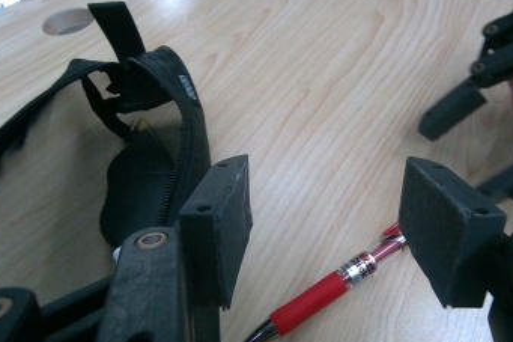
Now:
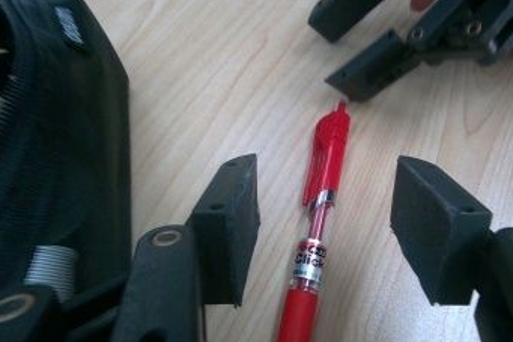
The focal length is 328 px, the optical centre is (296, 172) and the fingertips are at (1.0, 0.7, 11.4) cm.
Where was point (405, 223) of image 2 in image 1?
[414, 225]
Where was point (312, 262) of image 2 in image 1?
[359, 269]
